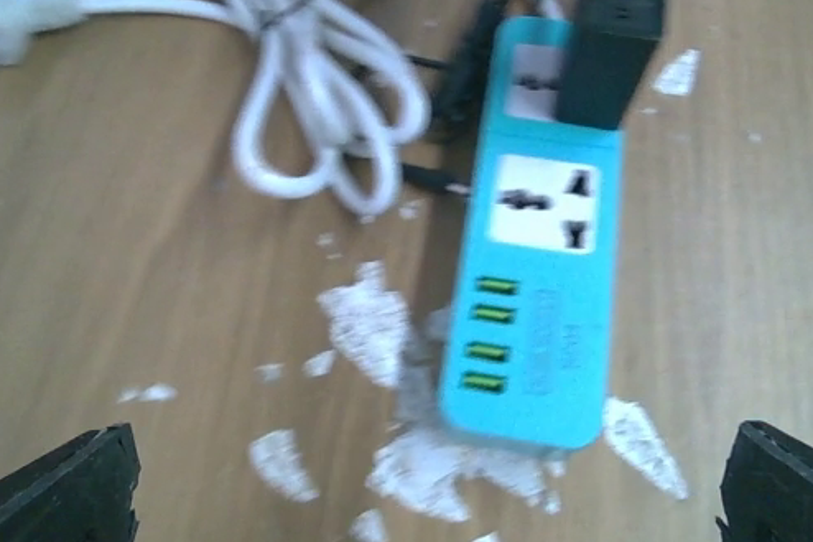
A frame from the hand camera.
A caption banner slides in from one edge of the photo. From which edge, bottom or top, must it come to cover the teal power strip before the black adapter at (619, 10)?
Bottom.
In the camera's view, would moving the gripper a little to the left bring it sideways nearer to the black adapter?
No.
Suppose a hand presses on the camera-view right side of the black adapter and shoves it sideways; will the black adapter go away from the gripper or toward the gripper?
Toward the gripper.
